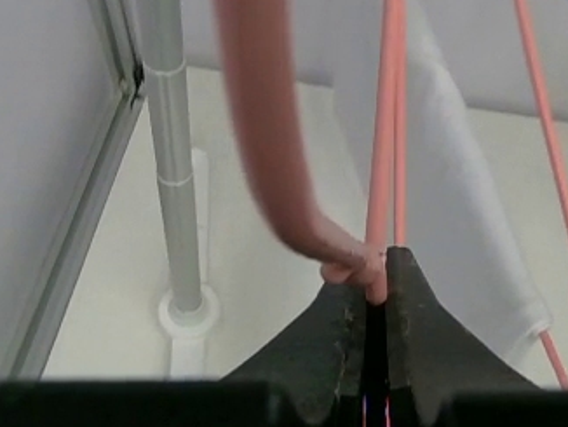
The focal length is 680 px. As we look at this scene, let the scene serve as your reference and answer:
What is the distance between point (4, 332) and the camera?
66.4 cm

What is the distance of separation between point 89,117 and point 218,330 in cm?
30.5

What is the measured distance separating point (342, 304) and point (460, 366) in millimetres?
29

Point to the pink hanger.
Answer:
(250, 16)

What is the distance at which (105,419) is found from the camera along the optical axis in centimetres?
3.6

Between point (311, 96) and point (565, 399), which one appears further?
point (311, 96)

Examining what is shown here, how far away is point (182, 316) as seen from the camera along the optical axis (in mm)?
634

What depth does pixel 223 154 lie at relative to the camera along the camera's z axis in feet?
2.475

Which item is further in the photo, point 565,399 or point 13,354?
point 13,354

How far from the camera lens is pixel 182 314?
0.633 metres

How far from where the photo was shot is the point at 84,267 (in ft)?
2.278

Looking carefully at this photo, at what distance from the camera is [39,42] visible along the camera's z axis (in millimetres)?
652

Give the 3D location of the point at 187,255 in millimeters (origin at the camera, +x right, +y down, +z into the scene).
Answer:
(-72, 31, 540)

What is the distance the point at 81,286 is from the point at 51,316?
0.121ft

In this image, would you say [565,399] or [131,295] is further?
[131,295]

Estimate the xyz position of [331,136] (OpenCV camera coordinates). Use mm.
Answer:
(55, -87, 770)

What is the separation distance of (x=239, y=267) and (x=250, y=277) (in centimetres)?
1.5

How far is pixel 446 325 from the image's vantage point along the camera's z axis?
3.76 inches
